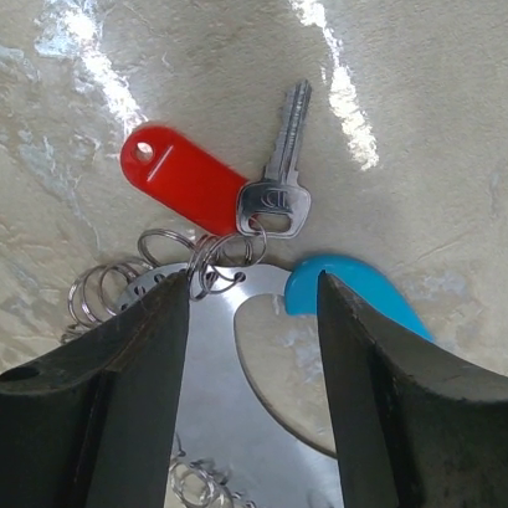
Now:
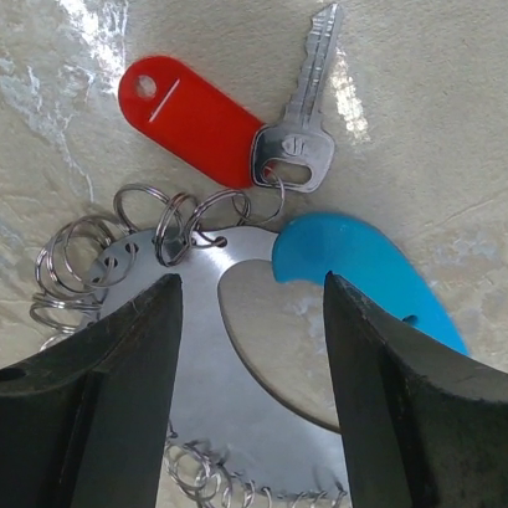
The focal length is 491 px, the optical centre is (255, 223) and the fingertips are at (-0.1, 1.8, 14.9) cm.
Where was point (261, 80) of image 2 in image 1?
[244, 143]
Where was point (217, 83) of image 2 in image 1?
[206, 147]
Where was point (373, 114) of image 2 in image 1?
[344, 170]
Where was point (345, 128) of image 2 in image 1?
[320, 183]
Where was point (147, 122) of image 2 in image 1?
[145, 181]
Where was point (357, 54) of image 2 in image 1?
[326, 120]
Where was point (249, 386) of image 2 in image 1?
[253, 409]
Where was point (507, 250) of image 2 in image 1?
[474, 286]
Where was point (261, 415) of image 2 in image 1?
[263, 437]
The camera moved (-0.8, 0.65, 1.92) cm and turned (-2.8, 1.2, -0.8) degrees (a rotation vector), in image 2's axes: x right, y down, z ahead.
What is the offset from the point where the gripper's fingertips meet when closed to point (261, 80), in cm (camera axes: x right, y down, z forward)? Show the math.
Match in image 1: (244, 143)
Lens distortion: small
With the camera's turn undone = (244, 143) rotated by (2.8, -1.2, 0.8) degrees = (235, 118)
Disparity in y = 118 - 80 = 38 px
Pixels from centre = 118 - 223 = -105 px
Depth = (focal length * move down - pixels from centre * move ahead) / disparity = (491 * 0.65 - (-105) * 1.92) / 38 = (319.15 - (-201.6)) / 38 = 520.75 / 38 = 13.7 cm
Right of the camera = (x - centre x) * depth / focal length = (261 - 255) * 13.7 / 491 = 0.2 cm
Down from the camera = (y - centre y) * depth / focal length = (80 - 223) * 13.7 / 491 = -4.0 cm
Offset = (right, down, depth) - fingertips = (0.2, -4.0, 13.7) - (-0.1, 1.8, 14.9) = (0.3, -5.8, -1.2) cm
Between the fingers? no
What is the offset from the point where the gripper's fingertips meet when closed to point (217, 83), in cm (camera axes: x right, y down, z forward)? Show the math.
Match in image 1: (206, 147)
Lens distortion: small
With the camera's turn undone = (206, 147) rotated by (2.8, -1.2, 0.8) degrees = (196, 121)
Disparity in y = 121 - 83 = 38 px
Pixels from centre = 121 - 223 = -102 px
Depth = (focal length * move down - pixels from centre * move ahead) / disparity = (491 * 0.65 - (-102) * 1.92) / 38 = (319.15 - (-195.84)) / 38 = 514.99 / 38 = 13.6 cm
Right of the camera = (x - centre x) * depth / focal length = (217 - 255) * 13.6 / 491 = -1.1 cm
Down from the camera = (y - centre y) * depth / focal length = (83 - 223) * 13.6 / 491 = -3.9 cm
Offset = (right, down, depth) - fingertips = (-1.1, -3.9, 13.6) - (-0.1, 1.8, 14.9) = (-1.0, -5.7, -1.3) cm
Between the fingers? no
